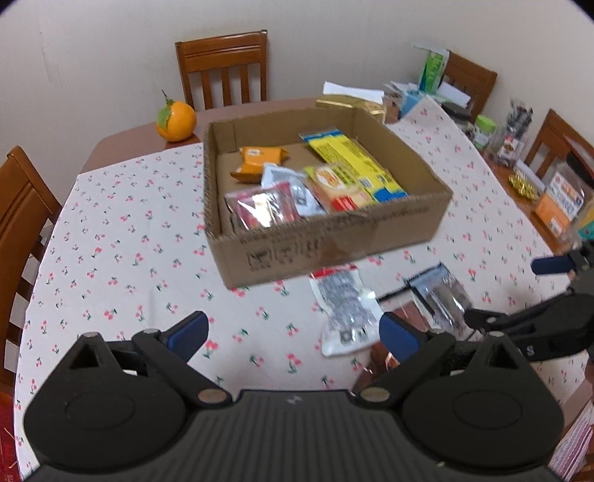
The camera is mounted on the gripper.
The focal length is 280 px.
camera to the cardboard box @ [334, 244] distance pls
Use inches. 10.3 inches, roughly.
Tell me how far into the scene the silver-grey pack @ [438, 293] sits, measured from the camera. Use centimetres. Close to 25.6 centimetres.
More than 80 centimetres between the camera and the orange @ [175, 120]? no
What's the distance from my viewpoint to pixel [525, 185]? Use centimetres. I'd estimate 40.9 centimetres.
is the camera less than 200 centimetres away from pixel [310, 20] yes
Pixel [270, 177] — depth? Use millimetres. About 318 millimetres from the camera.
